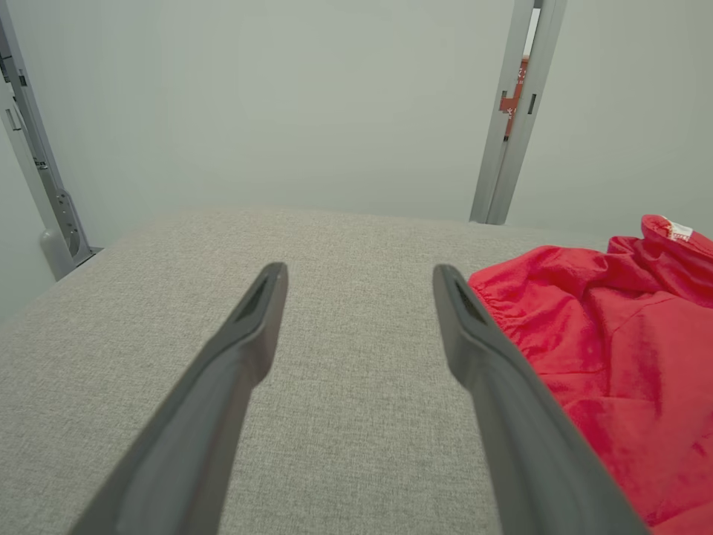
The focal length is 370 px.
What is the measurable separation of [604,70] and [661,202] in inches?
11.83

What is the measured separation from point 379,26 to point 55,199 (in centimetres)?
87.9

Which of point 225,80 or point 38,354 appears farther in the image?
point 225,80

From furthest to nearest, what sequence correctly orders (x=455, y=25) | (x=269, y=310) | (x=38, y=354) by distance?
(x=455, y=25) → (x=38, y=354) → (x=269, y=310)

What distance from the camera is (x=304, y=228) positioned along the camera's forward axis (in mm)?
437

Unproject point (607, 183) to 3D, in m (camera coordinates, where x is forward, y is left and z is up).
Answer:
(0.717, -0.497, 0.166)

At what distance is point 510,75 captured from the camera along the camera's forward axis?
638 mm

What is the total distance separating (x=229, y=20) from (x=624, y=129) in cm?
75.4

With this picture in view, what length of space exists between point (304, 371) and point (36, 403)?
0.581 feet

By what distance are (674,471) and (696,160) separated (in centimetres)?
75.2

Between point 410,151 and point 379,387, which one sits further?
point 410,151

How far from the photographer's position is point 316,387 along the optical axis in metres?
0.243

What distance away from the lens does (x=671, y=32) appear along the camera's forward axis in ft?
1.876

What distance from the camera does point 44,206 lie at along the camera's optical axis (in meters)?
0.652

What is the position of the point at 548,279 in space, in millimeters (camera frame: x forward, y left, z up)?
(315, -165, -10)

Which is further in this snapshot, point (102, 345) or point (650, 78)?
point (650, 78)

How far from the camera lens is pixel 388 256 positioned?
381 mm

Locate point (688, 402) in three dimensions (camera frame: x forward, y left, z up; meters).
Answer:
(0.201, -0.185, -0.075)

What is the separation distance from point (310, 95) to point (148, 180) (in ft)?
1.438

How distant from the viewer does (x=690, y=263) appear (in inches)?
10.97

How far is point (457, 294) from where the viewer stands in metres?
0.095

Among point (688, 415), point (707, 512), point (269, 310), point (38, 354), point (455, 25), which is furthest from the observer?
point (455, 25)

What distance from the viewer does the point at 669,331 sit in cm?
24.0
